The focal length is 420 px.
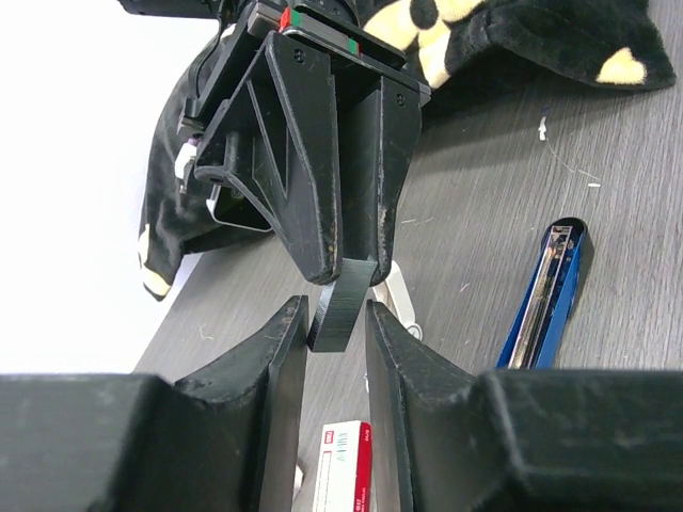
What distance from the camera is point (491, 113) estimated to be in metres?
0.443

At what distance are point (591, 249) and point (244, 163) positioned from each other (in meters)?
0.238

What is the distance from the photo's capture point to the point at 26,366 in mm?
577

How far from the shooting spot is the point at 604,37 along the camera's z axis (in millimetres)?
333

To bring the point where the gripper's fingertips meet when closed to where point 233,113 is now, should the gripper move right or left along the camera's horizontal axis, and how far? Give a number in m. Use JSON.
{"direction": "left", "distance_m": 0.042}

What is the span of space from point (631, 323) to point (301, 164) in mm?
232

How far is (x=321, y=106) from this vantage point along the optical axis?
13.5 centimetres

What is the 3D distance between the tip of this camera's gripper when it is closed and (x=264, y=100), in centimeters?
7.8

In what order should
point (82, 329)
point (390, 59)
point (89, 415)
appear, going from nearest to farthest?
point (89, 415)
point (390, 59)
point (82, 329)

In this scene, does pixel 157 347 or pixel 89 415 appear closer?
pixel 89 415

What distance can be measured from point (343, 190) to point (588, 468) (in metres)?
0.132

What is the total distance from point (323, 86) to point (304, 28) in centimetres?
2.2

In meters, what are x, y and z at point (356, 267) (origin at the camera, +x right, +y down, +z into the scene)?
(0.005, 0.003, 0.128)

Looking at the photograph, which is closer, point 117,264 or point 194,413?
point 194,413

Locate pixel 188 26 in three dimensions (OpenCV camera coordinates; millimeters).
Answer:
(-260, -393, 702)

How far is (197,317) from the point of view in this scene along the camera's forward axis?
0.616m

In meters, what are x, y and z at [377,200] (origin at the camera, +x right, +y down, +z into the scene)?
(0.012, -0.019, 0.139)

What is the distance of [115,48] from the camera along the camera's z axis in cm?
63.3

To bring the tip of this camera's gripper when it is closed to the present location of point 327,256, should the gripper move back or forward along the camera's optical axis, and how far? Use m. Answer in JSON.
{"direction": "back", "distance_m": 0.027}

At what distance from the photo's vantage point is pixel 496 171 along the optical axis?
391mm

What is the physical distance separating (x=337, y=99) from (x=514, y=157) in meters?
0.276

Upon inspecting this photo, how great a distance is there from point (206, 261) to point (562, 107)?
22.04 inches

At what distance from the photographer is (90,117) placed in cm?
61.6

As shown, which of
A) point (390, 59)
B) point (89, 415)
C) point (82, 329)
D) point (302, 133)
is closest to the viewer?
point (89, 415)

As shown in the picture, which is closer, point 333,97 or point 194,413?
point 194,413

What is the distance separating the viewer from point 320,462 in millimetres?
317

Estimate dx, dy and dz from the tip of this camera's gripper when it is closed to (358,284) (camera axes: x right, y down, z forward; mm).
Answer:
(7, -9, -20)
